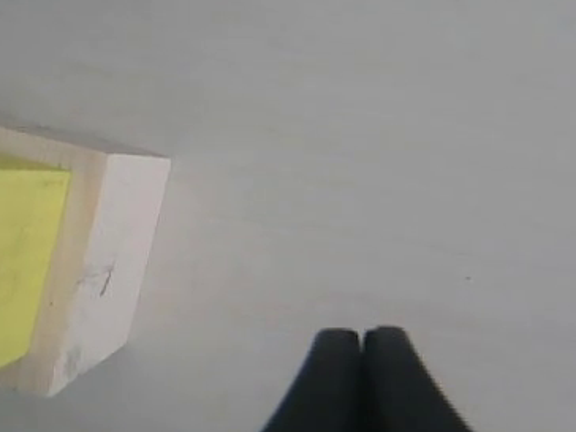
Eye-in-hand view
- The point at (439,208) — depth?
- 32.0 centimeters
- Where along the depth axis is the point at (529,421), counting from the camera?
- 32.1 centimeters
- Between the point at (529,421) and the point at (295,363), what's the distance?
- 9.9 centimeters
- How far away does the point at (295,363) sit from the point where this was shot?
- 33.1 centimeters
